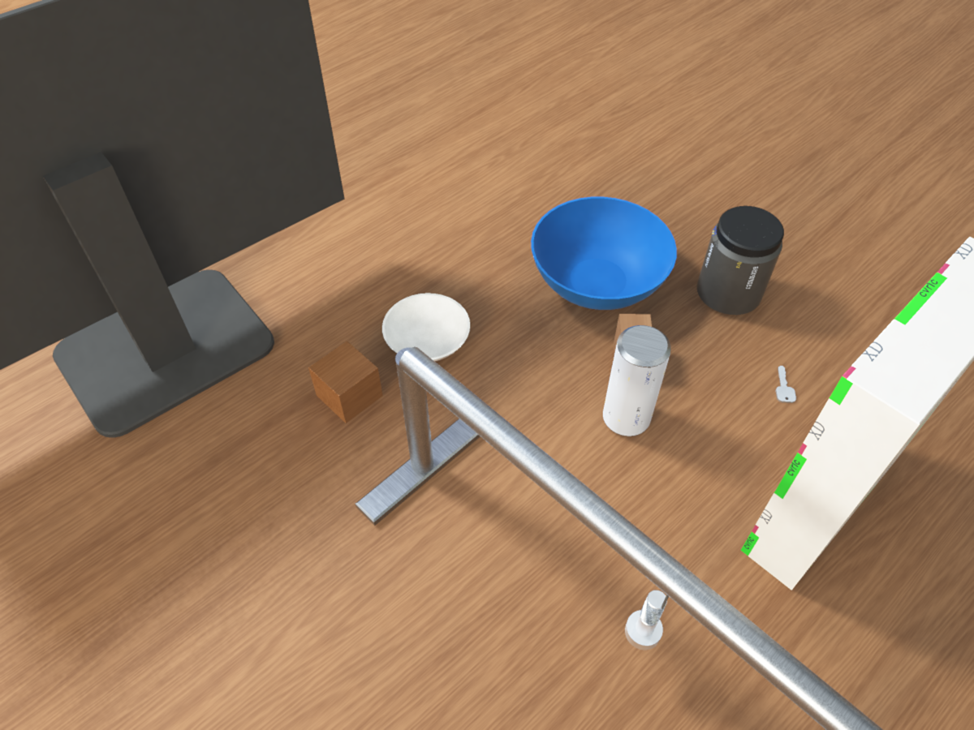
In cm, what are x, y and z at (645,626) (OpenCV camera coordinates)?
(13.0, 21.5, 66.7)

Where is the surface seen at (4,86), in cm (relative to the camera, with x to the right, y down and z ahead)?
(-39.6, -22.9, 66.7)

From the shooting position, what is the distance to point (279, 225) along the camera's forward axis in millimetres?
954

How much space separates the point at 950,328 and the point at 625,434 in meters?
0.358

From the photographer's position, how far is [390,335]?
0.961 metres

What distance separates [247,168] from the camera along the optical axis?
0.874m

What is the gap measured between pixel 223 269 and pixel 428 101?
44.0cm

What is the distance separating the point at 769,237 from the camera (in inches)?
36.28

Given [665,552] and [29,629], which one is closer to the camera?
[665,552]

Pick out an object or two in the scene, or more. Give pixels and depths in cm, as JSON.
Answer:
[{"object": "bolt", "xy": [646, 622], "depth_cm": 66.2}, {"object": "key", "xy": [784, 389], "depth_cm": 93.0}]

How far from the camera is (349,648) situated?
755 mm

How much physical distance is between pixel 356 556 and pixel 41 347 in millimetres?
398

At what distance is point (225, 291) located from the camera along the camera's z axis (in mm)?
1013

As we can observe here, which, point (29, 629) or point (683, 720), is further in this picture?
point (29, 629)

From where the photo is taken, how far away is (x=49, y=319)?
836mm

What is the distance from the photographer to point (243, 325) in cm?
97.9

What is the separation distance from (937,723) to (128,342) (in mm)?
924

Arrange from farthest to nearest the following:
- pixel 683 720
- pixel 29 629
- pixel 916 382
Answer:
pixel 29 629 → pixel 683 720 → pixel 916 382
